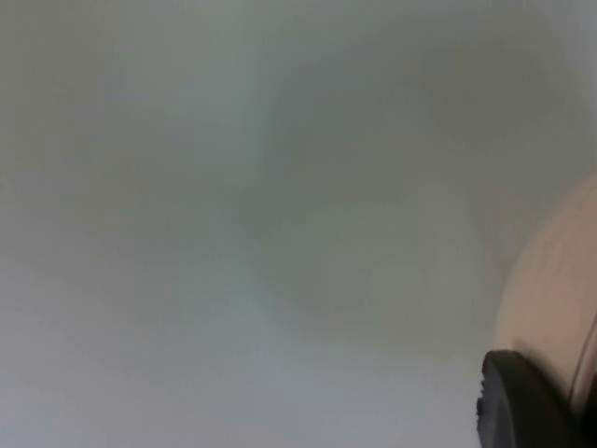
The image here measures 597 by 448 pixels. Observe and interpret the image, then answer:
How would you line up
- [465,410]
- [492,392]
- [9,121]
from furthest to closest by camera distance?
[465,410], [9,121], [492,392]

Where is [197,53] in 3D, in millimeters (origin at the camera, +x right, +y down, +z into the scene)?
(-34, -59, 189)

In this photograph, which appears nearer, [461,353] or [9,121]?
[9,121]

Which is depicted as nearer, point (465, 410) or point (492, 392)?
point (492, 392)

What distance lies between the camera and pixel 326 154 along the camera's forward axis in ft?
0.67

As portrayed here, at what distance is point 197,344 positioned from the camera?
0.670ft

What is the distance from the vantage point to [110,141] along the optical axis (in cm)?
18.8

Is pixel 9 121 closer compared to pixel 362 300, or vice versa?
pixel 9 121

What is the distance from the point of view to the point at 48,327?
19.1cm

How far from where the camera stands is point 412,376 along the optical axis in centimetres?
22.6

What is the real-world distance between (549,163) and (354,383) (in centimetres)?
11.5

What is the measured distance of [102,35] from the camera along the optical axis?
0.18 m

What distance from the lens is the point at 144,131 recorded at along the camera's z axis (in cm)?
18.9

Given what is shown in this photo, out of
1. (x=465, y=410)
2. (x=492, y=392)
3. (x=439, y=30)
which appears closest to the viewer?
(x=492, y=392)

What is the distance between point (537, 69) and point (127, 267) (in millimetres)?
168

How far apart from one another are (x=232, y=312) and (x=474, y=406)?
0.11 m

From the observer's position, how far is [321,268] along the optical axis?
8.30 inches

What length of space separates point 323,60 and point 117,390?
13.4cm

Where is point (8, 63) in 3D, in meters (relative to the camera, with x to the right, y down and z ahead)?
(-0.090, -0.052, 0.177)

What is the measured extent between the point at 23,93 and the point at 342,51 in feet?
0.34

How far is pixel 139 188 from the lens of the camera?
0.19 meters

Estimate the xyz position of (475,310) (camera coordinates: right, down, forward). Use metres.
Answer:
(0.069, 0.030, 0.228)
